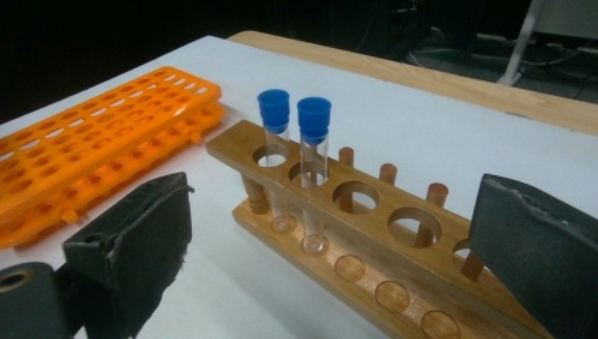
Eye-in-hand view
Prompt: Determine the length of the blue cap located at (315, 106). No need to be exact. Reply in plain English.
Response: Around 2 centimetres, longest side.

Prompt: Looking at this photo, what's the depth of the wooden rack located at (389, 250)? No need to be exact. Reply in plain English.
Response: I'd estimate 13 centimetres.

